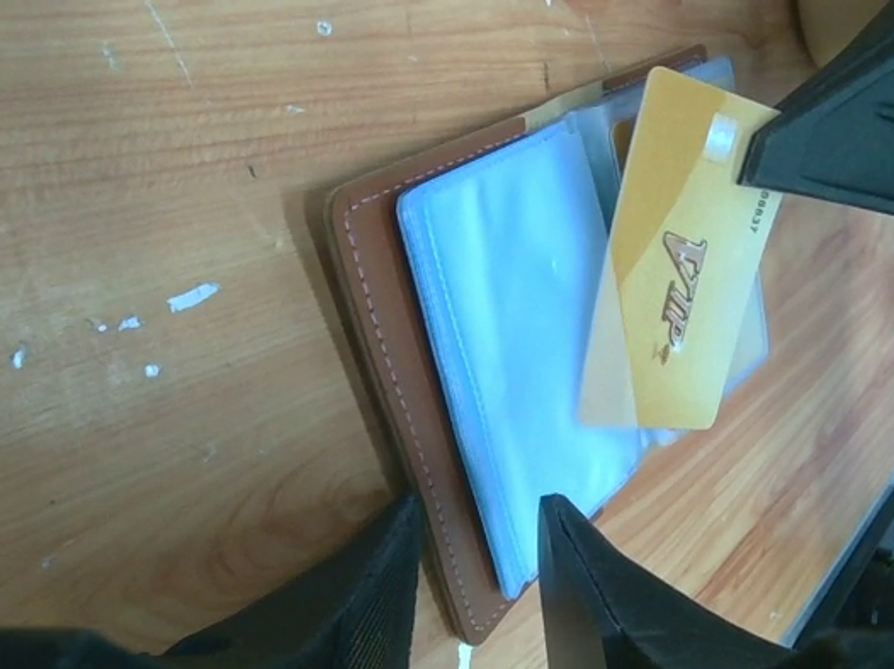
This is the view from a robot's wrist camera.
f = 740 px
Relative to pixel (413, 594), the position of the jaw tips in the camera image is higher.
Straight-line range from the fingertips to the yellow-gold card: 9 cm.
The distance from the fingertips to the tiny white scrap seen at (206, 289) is 7 cm.
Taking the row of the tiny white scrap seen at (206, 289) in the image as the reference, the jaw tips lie below it.
